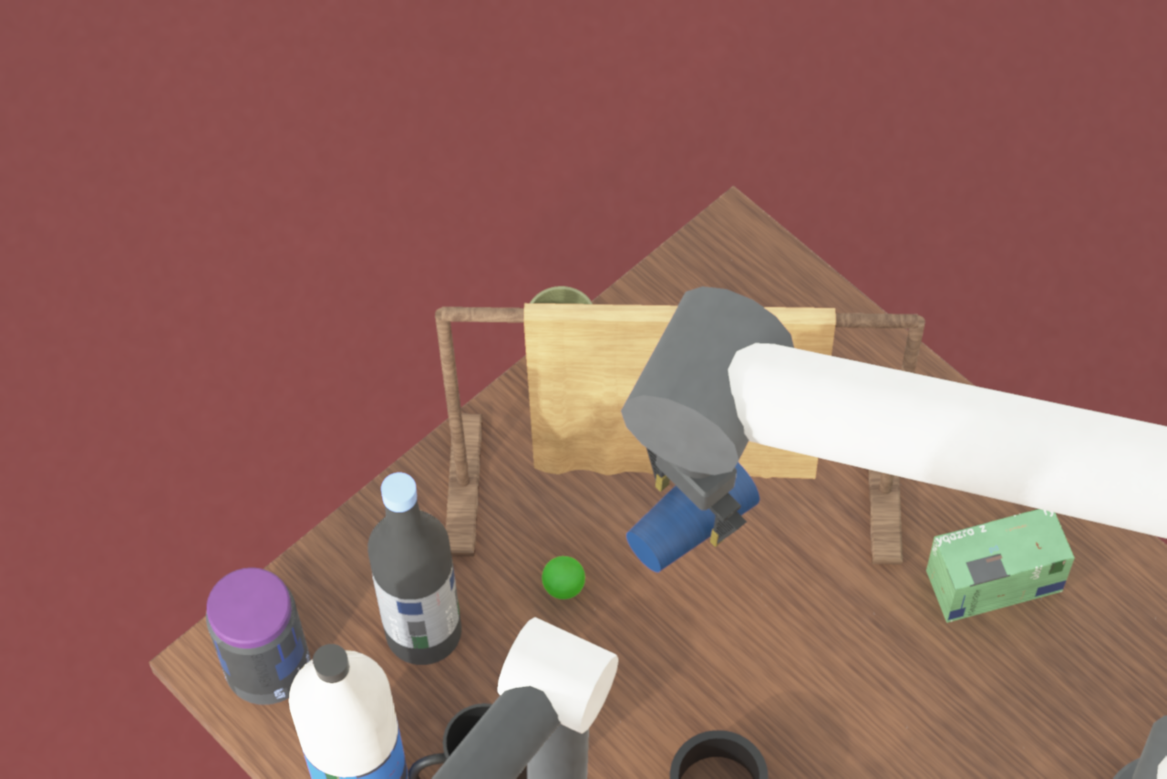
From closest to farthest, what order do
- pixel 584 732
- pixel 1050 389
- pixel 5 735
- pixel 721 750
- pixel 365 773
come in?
pixel 584 732 → pixel 365 773 → pixel 721 750 → pixel 5 735 → pixel 1050 389

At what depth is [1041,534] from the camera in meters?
2.358

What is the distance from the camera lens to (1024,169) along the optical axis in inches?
145.79

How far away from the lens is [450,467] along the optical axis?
2480 mm

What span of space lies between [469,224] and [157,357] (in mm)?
508

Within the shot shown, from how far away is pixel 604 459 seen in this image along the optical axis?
93.96 inches

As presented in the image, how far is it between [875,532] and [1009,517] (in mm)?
141

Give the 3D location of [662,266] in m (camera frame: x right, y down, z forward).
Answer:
(0.085, -0.132, 2.612)

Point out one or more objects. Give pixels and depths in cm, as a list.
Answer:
- ball (563, 577): 238.3 cm
- bottle (414, 577): 221.9 cm

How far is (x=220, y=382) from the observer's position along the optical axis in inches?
139.23

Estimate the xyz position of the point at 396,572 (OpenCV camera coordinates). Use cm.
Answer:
(-17.1, 16.7, 221.6)

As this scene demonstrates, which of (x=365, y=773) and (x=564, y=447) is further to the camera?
(x=564, y=447)

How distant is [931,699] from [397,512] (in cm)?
57.6

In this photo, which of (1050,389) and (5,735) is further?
(1050,389)

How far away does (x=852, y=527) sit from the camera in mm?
2451

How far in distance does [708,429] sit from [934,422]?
7.24 inches

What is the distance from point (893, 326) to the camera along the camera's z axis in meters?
2.177

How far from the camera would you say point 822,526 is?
245.2 centimetres
